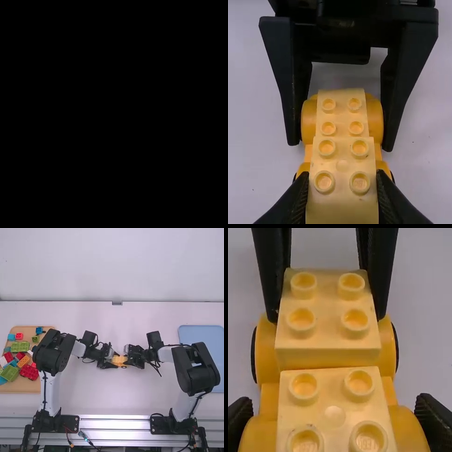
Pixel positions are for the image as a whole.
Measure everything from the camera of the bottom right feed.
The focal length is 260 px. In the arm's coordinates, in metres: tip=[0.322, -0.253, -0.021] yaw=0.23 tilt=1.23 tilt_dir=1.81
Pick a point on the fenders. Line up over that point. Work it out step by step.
Fenders: at (257, 450)
Where the gripper would land: (334, 410)
Offset right in the picture ~ -0.020 m
Offset up in the picture ~ -0.020 m
Picture right, in the arm's axes = (cos(yaw), sin(yaw)) = (cos(0.23), sin(0.23)) = (0.974, 0.228)
Picture up, in the arm's axes = (-sin(yaw), cos(yaw)) = (-0.228, 0.974)
Move = offset right * picture right + offset up * picture up = -0.020 * (0.974, 0.228) + (-0.020) * (-0.228, 0.974) = (-0.015, -0.024) m
Goal = tip + move = (0.322, -0.253) + (-0.015, -0.024) = (0.307, -0.277) m
Distance to move = sqrt((-0.015)**2 + (-0.024)**2) = 0.028 m
Lined up before the move (within 0.02 m)? 0.028 >= 0.02, so no
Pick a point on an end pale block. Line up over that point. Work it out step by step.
End pale block: at (326, 301)
Where the gripper would land: (334, 410)
Offset right in the picture ~ -0.002 m
Offset up in the picture ~ 0.028 m
Picture right, in the arm's axes = (cos(yaw), sin(yaw)) = (cos(0.23), sin(0.23)) = (0.974, 0.228)
Picture up, in the arm's axes = (-sin(yaw), cos(yaw)) = (-0.228, 0.974)
Move = offset right * picture right + offset up * picture up = -0.002 * (0.974, 0.228) + 0.028 * (-0.228, 0.974) = (-0.008, 0.027) m
Goal = tip + move = (0.322, -0.253) + (-0.008, 0.027) = (0.314, -0.226) m
Distance to move = sqrt((-0.008)**2 + 0.027**2) = 0.028 m
Lined up before the move (within 0.02 m)? 0.028 >= 0.02, so no
